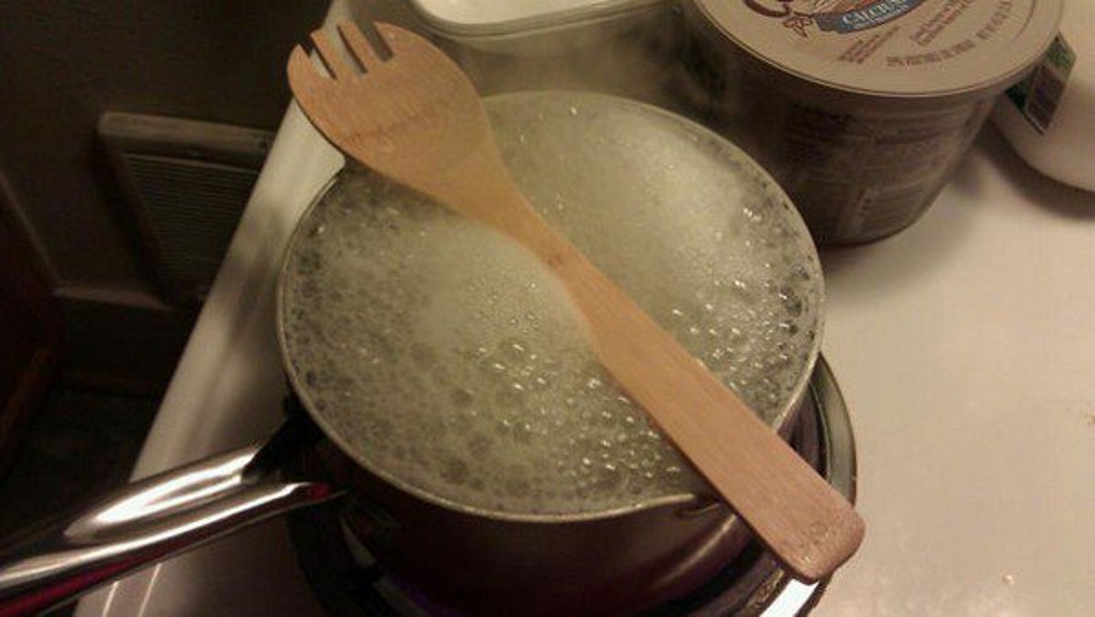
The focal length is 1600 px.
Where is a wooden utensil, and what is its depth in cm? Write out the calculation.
Pixel: (656, 373)
Edges: (322, 33), (842, 559)
Span in the image = sqrt((842 - 322)^2 + (559 - 33)^2) = 740 px
Actual span ≈ 27.6 cm
Depth = focal length * actual span / span in the image = 1600 * 27.6 / 740 = 59.7 cm
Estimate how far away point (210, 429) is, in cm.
68.8
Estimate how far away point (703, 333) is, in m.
0.594
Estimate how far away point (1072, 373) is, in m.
0.727
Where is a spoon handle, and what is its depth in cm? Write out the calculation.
Pixel: (699, 411)
Edges: (495, 196), (842, 561)
Span in the image = sqrt((842 - 495)^2 + (561 - 196)^2) = 504 px
Actual span ≈ 17.3 cm
Depth = focal length * actual span / span in the image = 1600 * 17.3 / 504 = 54.9 cm
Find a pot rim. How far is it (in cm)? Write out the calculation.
Pixel: (550, 517)
Edges: (281, 364), (823, 314)
Span in the image = sqrt((823 - 281)^2 + (364 - 314)^2) = 544 px
Actual span ≈ 19.2 cm
Depth = focal length * actual span / span in the image = 1600 * 19.2 / 544 = 56.5 cm
